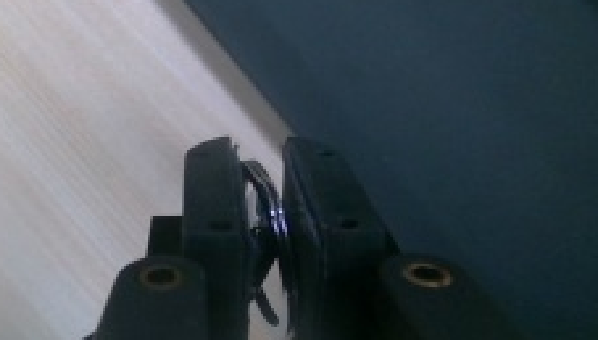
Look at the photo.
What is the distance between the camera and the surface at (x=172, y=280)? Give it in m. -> Roughly 0.073 metres.
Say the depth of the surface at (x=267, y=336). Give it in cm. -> The camera is 20.3 centimetres from the surface at (x=267, y=336).
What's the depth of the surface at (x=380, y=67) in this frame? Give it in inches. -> About 7.8 inches.
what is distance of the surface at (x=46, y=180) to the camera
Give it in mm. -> The depth is 189 millimetres.
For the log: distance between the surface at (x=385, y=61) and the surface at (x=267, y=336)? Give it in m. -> Around 0.103 metres, point to point.
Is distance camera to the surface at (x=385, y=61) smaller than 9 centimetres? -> No.
